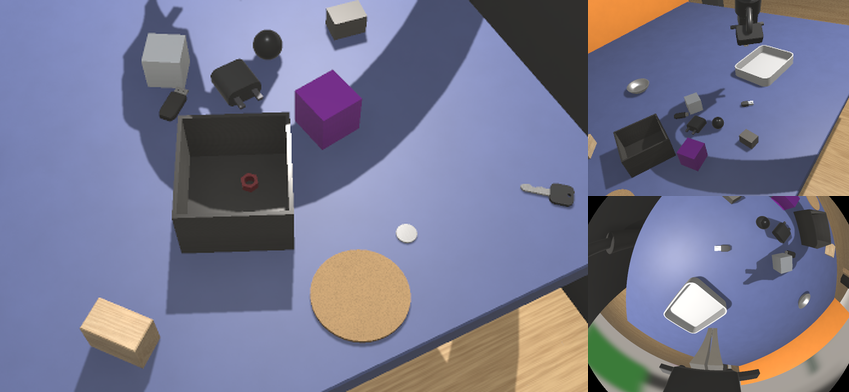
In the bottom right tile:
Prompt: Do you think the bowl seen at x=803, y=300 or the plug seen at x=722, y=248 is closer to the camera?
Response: The plug

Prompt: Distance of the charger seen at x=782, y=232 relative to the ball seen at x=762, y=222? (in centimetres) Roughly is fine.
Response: 6 centimetres

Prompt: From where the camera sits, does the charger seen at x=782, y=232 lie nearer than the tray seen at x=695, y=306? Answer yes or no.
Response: Yes

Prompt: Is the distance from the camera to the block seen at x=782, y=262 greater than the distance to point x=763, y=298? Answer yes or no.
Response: No

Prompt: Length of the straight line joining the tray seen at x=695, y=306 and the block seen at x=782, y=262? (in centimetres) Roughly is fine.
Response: 28 centimetres

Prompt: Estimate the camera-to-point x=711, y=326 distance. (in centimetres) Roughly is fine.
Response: 34 centimetres

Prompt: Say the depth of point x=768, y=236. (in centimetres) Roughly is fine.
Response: 18 centimetres

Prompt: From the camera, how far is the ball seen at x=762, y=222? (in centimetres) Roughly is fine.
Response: 14 centimetres

